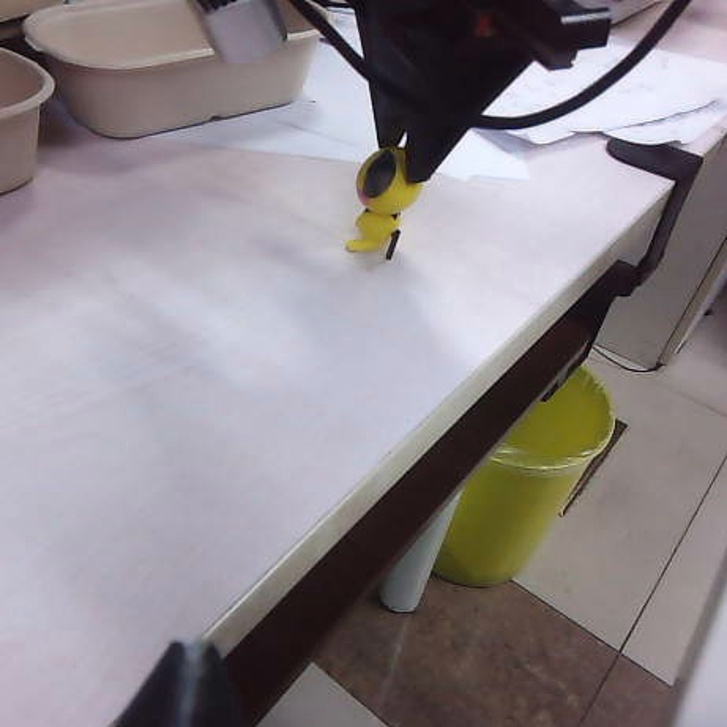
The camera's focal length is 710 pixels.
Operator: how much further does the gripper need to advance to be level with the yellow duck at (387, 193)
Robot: Estimated 10.0 in.
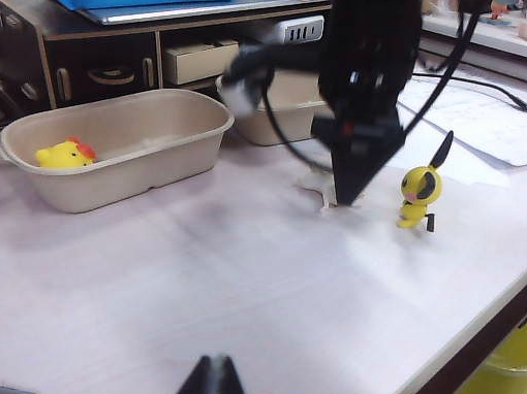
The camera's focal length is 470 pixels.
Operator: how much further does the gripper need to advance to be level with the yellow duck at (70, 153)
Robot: Estimated 10.5 in.
